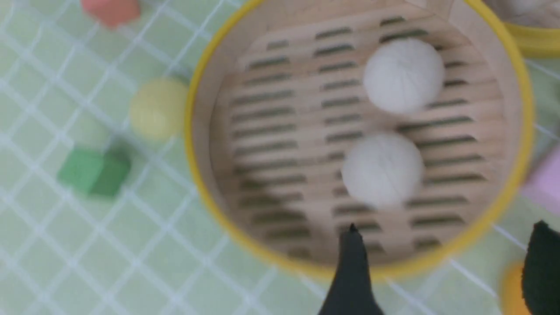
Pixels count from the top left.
The basket at column 201, row 104 — depth, in mm? -> Around 297 millimeters
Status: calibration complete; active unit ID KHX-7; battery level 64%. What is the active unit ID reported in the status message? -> The active unit ID is KHX-7.
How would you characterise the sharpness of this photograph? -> Blurry and out of focus.
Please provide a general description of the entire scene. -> A round, yellow-rimmed steamer with a slatted base rests on a pale green surface patterned with white crossing lines, and it holds two white rounded items. Several colourful objects, including a green block-like one and a pale yellow rounded one, lie around it. Dark, blurred shapes that appear to be gripper fingers intrude at the lower edge.
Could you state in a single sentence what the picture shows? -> The picture shows an overhead view of two white, bun-like items in a round slatted steamer on a patterned surface, with colourful objects nearby.
